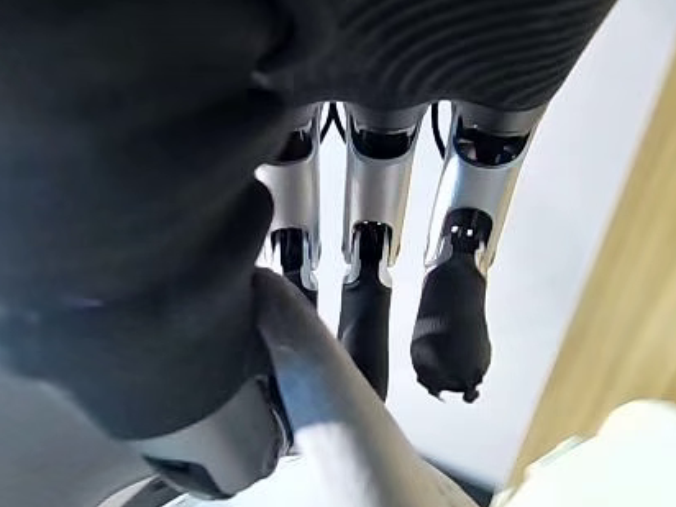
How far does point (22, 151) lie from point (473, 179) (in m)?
0.104

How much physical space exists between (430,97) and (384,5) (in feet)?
0.071

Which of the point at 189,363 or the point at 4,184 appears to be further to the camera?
the point at 189,363

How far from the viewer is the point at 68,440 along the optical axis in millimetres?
74

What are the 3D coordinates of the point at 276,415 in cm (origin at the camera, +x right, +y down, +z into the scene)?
(-1.1, 2.8, 8.3)

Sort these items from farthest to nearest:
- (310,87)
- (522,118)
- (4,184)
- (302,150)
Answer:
1. (302,150)
2. (522,118)
3. (310,87)
4. (4,184)

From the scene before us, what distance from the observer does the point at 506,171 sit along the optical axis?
4.93 inches

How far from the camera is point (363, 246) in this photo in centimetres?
14.9

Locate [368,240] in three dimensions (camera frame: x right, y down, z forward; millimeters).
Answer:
(9, -4, 149)

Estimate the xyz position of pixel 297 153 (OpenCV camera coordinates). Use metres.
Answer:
(-0.011, -0.026, 0.129)

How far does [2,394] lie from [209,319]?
0.034m

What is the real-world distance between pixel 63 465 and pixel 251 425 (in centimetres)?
3.1

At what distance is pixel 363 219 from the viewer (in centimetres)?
14.9

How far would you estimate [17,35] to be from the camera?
0.128 feet

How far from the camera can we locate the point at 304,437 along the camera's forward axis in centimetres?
6.5

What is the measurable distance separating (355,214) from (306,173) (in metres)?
0.023

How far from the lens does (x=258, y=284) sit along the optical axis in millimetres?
85

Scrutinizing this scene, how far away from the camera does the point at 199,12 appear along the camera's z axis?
4.6 cm

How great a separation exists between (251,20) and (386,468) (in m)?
0.053

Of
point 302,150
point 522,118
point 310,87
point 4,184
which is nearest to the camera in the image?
point 4,184

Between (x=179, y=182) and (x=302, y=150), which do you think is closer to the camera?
(x=179, y=182)

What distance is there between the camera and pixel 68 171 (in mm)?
45

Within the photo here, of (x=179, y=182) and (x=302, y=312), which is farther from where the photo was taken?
(x=302, y=312)
